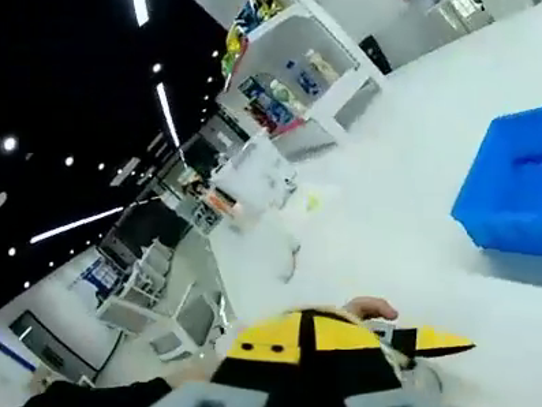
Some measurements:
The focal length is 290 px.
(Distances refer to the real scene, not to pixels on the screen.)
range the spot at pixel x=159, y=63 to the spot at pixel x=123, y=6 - 55.2 in
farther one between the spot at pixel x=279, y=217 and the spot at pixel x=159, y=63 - The spot at pixel x=159, y=63
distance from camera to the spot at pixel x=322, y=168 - 38.8 in
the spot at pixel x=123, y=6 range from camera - 82.5 in
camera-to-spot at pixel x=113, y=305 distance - 48.7 in
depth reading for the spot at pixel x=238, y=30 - 40.5 in
